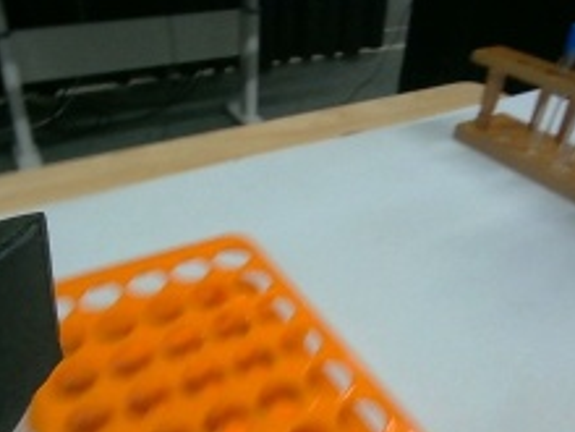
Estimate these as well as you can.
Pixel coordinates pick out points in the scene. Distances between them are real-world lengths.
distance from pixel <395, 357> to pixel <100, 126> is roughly 182.6 cm
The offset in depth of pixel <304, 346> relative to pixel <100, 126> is -169.9 cm.
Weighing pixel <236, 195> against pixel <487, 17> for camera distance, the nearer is pixel <236, 195>.
